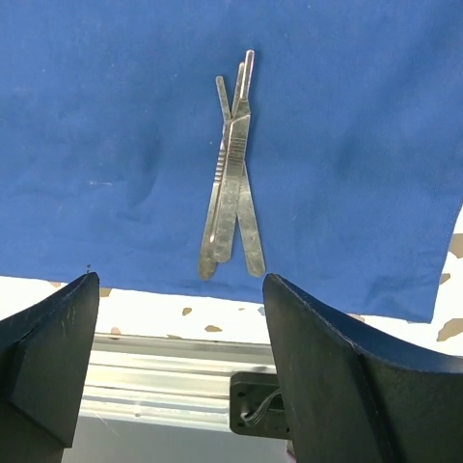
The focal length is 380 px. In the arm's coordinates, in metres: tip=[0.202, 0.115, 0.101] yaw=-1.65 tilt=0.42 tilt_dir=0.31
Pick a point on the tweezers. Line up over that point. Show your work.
Tweezers: at (231, 203)
Going straight down, the gripper lands at: (206, 199)
Offset right in the image ≈ 0.015 m
Offset up in the image ≈ -0.001 m
Image right, in the arm's axes = (cos(yaw), sin(yaw)) = (cos(-1.65), sin(-1.65)) = (-0.079, -0.997)
Image up, in the arm's axes = (-sin(yaw), cos(yaw)) = (0.997, -0.079)
Move = offset right × image right + offset up × image up = 0.015 × (-0.079, -0.997) + (-0.001) × (0.997, -0.079) = (-0.002, -0.015) m
Target = tip + move = (0.202, 0.115) + (-0.002, -0.015) = (0.200, 0.100) m
Distance to move = √((-0.002)² + (-0.015)²) = 0.015 m
Lined up before the move (within 0.02 m)? 0.015 < 0.02, so yes
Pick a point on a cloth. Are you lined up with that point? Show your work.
Cloth: at (44, 134)
Going straight down, the gripper lands at: (206, 199)
Offset right in the image ≈ -0.094 m
Offset up in the image ≈ 0.036 m
Image right, in the arm's axes = (cos(yaw), sin(yaw)) = (cos(-1.65), sin(-1.65)) = (-0.079, -0.997)
Image up, in the arm's axes = (-sin(yaw), cos(yaw)) = (0.997, -0.079)
Move = offset right × image right + offset up × image up = -0.094 × (-0.079, -0.997) + 0.036 × (0.997, -0.079) = (0.043, 0.091) m
Target = tip + move = (0.202, 0.115) + (0.043, 0.091) = (0.245, 0.206) m
Distance to move = √(0.043² + 0.091²) = 0.101 m
Lined up (within 0.02 m)? 0.101 ≥ 0.02, so no
